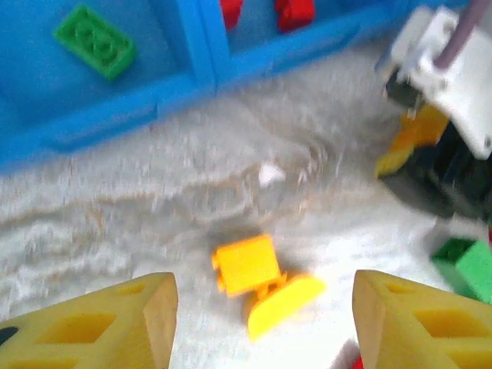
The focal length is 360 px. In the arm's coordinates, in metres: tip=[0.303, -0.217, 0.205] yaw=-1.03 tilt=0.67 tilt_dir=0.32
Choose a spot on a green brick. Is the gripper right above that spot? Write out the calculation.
Green brick: at (95, 39)
Where the gripper would land: (226, 253)
Offset right in the picture ≈ -0.096 m
Offset up in the picture ≈ 0.151 m
Picture right, in the arm's axes = (cos(yaw), sin(yaw)) = (cos(-1.03), sin(-1.03)) = (0.515, -0.857)
Picture up, in the arm's axes = (-sin(yaw), cos(yaw)) = (0.857, 0.515)
Move = offset right · picture right + offset up · picture up = -0.096 · (0.515, -0.857) + 0.151 · (0.857, 0.515) = (0.080, 0.160) m
Goal = tip + move = (0.303, -0.217) + (0.080, 0.160) = (0.383, -0.057) m
Length of the move = √(0.080² + 0.160²) = 0.179 m
Lined up (within 0.02 m)? 0.179 ≥ 0.02, so no
